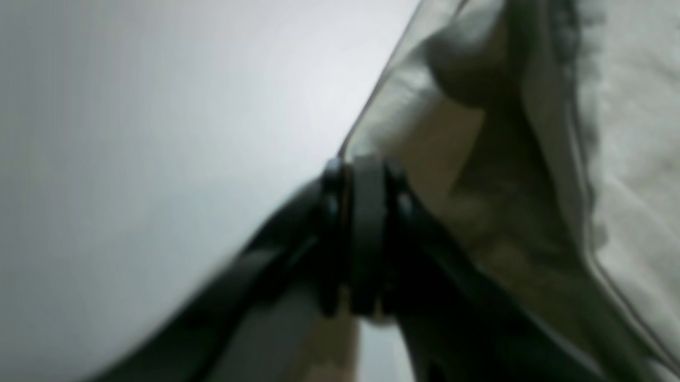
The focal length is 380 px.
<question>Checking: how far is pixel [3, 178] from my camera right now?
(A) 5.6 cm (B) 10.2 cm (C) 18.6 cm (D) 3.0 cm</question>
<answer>B</answer>
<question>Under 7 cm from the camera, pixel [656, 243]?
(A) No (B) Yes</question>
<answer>A</answer>
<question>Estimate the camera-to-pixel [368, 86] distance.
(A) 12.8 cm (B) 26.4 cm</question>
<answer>A</answer>
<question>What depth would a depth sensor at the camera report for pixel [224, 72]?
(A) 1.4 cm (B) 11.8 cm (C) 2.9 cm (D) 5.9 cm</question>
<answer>B</answer>
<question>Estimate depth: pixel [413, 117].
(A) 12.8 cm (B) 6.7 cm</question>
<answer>A</answer>
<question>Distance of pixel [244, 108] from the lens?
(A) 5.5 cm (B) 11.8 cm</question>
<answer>B</answer>
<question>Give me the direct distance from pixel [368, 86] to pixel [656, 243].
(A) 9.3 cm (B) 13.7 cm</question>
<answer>B</answer>
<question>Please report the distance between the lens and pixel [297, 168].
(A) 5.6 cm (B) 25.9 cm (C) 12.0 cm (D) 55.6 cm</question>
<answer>C</answer>
